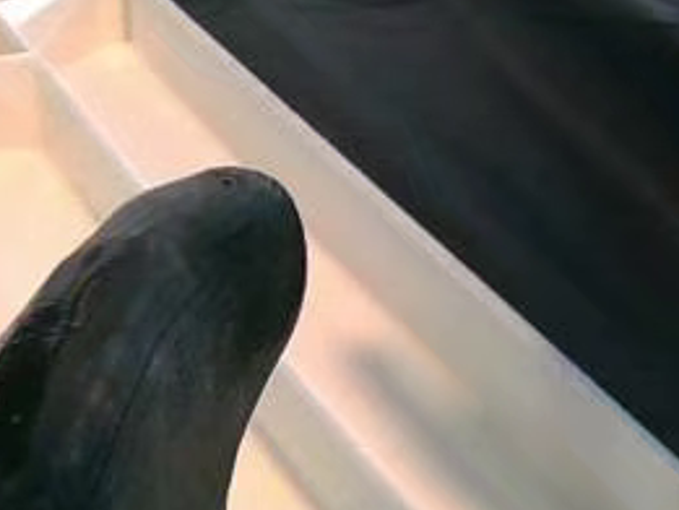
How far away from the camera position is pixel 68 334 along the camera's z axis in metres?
0.07

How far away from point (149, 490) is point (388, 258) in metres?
0.19

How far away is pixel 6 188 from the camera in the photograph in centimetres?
30.5

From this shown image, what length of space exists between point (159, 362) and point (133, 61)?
29.7 centimetres

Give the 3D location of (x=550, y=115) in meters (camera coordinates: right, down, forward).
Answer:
(0.074, -0.048, 0.353)

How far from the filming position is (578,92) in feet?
1.17

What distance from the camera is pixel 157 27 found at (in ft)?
1.14

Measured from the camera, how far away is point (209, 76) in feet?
1.06

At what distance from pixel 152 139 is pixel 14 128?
0.131ft

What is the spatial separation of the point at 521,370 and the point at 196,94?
150 mm

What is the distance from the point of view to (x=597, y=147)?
339mm

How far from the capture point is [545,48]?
377 mm

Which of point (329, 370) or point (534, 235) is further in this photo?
point (534, 235)

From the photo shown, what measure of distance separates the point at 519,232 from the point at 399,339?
82 mm

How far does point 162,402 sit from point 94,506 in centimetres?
1.0

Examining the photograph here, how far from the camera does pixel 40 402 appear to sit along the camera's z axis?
0.220 feet

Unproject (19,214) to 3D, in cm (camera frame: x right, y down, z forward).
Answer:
(-8.5, -1.1, 29.7)

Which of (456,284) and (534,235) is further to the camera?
(534,235)

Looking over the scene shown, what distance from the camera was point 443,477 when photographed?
0.23m

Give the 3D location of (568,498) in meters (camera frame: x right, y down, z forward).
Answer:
(0.048, 0.050, 0.215)
